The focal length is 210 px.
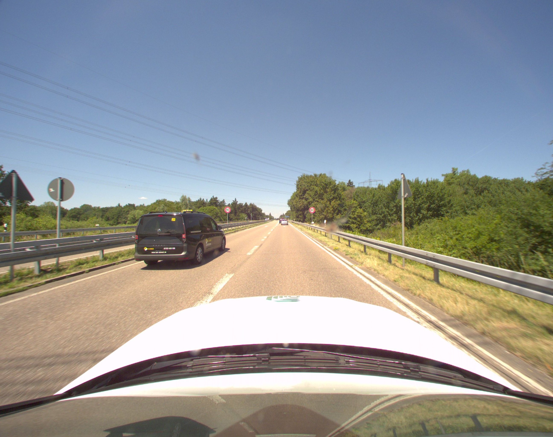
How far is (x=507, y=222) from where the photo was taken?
584cm

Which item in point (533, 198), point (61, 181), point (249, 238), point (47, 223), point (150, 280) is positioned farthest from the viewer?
point (47, 223)

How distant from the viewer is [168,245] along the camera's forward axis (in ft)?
16.3

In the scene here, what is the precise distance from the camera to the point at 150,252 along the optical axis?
480cm

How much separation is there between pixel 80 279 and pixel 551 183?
1405cm

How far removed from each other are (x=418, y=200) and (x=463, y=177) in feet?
121

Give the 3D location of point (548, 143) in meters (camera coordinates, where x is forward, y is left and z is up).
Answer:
(6.02, -7.82, 2.11)

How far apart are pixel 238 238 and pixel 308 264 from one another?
1101 centimetres

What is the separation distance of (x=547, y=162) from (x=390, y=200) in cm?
6213

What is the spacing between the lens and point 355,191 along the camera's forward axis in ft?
208

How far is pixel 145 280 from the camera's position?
518 cm

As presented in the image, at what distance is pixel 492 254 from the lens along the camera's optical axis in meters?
5.26

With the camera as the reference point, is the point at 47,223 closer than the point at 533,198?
No

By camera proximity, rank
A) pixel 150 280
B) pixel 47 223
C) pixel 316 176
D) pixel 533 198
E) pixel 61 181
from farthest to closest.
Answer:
1. pixel 316 176
2. pixel 47 223
3. pixel 61 181
4. pixel 533 198
5. pixel 150 280

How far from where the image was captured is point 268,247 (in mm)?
11231

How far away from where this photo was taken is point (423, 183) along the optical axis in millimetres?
56950

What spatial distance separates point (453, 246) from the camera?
21.6 ft

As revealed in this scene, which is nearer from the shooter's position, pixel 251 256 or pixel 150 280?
pixel 150 280

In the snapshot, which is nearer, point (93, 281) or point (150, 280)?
point (150, 280)

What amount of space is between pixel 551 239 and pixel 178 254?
30.6ft

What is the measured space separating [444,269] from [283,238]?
39.8ft

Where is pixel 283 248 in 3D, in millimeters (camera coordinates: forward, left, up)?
(10583, -160, -1590)

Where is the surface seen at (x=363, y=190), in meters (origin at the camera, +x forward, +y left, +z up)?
(58.94, -23.68, 7.47)
